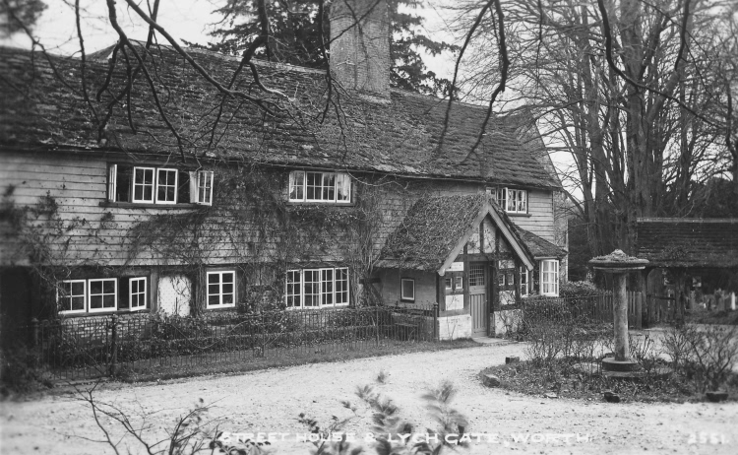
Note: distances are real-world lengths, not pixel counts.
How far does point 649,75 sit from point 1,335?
9150mm

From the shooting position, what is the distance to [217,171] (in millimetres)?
16484

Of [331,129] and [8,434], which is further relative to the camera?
[331,129]

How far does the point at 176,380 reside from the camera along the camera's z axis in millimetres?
12469

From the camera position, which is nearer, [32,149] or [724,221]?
[724,221]

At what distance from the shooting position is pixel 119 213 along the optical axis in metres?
15.1

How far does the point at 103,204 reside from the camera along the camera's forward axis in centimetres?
1487

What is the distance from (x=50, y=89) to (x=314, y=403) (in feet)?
31.4

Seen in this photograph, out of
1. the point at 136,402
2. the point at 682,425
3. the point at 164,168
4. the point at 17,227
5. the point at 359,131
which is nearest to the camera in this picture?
the point at 17,227

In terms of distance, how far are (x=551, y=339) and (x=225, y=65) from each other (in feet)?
40.9

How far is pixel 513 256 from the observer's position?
1955 cm

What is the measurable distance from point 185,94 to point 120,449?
11631mm

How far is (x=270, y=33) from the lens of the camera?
4.95 metres

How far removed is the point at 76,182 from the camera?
14.6m

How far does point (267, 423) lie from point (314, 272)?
9.42m

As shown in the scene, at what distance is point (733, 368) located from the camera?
918 centimetres

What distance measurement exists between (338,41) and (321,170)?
5.58 m

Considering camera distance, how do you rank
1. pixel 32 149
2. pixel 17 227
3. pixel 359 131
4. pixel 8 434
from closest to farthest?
pixel 8 434
pixel 17 227
pixel 32 149
pixel 359 131

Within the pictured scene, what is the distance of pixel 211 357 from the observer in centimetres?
1453

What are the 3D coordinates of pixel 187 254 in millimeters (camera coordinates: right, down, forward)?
(-4514, 673, 16031)

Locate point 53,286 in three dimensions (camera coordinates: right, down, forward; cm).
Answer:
(-679, 126, 1389)

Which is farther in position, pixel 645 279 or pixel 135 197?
pixel 645 279

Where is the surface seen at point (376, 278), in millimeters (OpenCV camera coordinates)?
(223, 1531, 19484)
